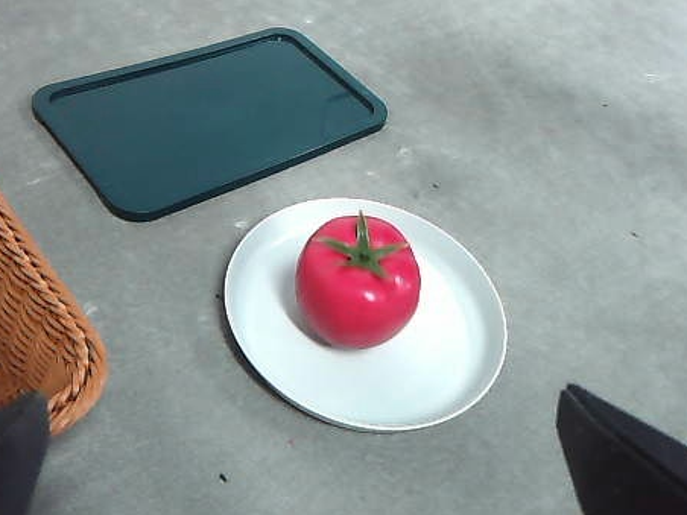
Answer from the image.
distance from camera to the point at (x=67, y=38) = 60cm.
lens-to-point at (x=392, y=132) distance = 61cm.
the point at (x=44, y=423) camera range = 12cm.
the point at (x=17, y=137) distance to camera = 51cm.
